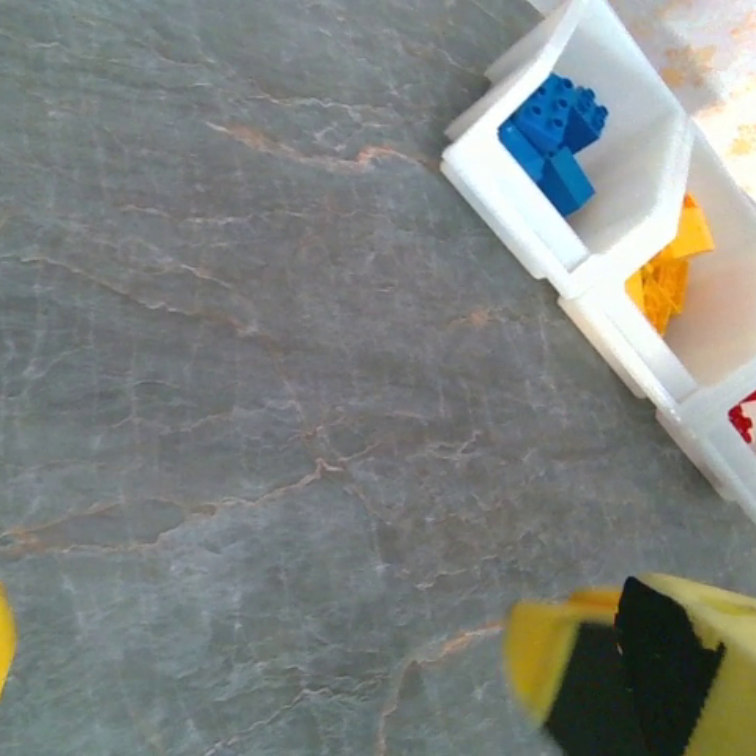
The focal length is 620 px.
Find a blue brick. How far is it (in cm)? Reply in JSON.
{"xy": [588, 117], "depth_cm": 43.4}
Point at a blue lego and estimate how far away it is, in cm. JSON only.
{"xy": [564, 181], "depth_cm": 40.1}
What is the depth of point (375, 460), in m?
0.29
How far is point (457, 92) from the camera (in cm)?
42.3
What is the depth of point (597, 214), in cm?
40.6
